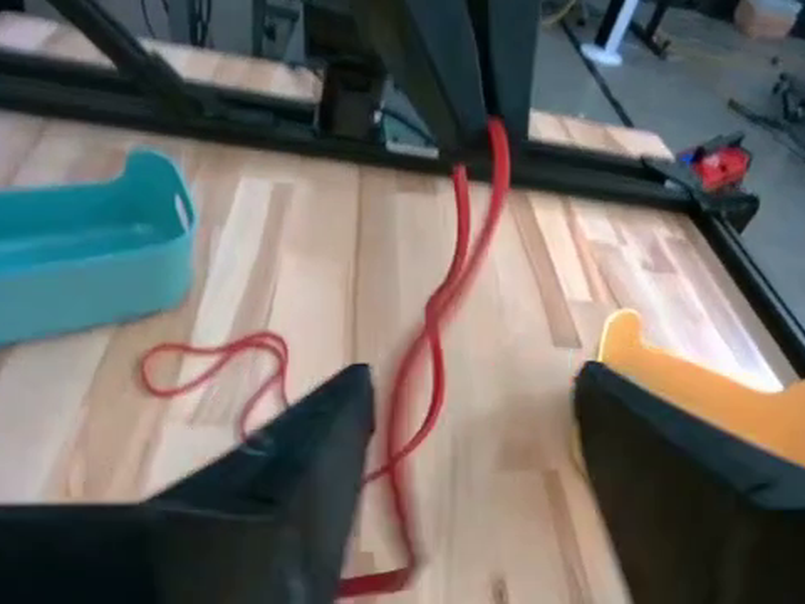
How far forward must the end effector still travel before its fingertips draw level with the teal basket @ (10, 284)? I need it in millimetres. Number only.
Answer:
154
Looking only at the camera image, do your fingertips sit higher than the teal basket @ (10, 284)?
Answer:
no
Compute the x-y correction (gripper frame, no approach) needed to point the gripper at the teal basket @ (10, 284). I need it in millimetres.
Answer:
left 218, then down 32
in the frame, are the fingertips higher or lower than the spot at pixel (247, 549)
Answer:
higher
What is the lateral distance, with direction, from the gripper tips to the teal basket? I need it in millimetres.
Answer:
left 218
